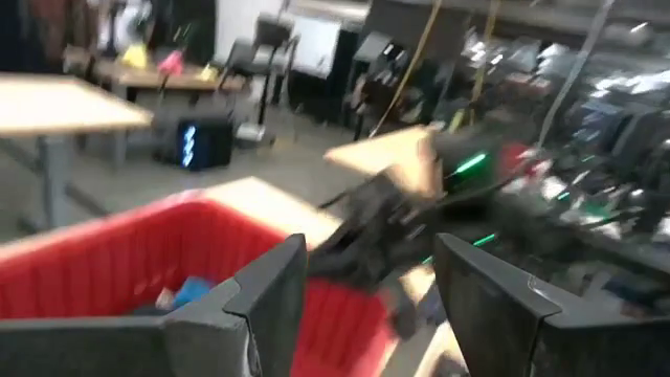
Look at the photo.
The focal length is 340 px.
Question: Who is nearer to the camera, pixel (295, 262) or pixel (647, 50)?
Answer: pixel (295, 262)

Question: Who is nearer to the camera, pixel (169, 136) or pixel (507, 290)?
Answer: pixel (507, 290)

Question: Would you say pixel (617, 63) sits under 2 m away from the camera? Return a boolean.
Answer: false

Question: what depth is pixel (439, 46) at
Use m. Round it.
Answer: roughly 3.4 m

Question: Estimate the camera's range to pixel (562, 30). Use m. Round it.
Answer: roughly 3.0 m

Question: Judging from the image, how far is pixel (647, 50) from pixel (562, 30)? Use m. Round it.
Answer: roughly 0.7 m

